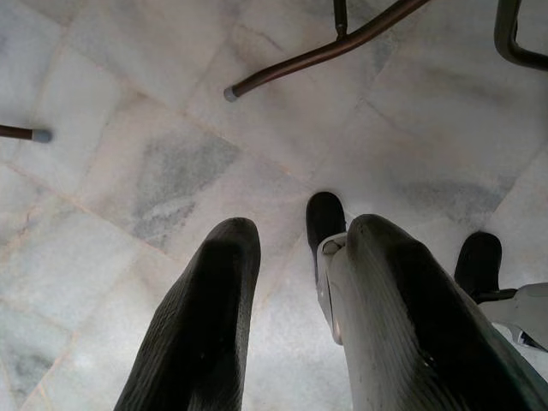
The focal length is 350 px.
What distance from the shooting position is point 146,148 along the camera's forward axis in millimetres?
680

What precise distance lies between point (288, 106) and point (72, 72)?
1.443 feet

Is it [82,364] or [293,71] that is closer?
[293,71]

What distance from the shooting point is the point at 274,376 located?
2.196 ft

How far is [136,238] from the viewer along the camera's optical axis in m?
0.684

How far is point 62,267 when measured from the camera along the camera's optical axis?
695 millimetres

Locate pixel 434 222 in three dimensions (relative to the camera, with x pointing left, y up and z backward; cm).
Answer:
(-30.0, -3.5, -65.1)

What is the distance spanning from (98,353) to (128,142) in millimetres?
429

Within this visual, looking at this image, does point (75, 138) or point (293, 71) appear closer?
point (293, 71)

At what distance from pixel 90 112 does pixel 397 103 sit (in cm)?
60.0

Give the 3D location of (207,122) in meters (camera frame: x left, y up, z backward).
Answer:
(0.132, 0.157, -0.671)

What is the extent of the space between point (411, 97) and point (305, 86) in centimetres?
20.0

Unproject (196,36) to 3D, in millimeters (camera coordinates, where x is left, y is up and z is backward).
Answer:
(154, 324, -668)

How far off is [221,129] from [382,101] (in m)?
0.311

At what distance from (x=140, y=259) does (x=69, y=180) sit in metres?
0.215

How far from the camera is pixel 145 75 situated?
677 millimetres

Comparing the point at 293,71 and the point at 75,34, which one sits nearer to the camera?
the point at 293,71

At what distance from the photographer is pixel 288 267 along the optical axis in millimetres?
665

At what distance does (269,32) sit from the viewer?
658mm

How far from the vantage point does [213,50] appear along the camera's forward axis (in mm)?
666

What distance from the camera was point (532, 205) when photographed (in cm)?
64.2
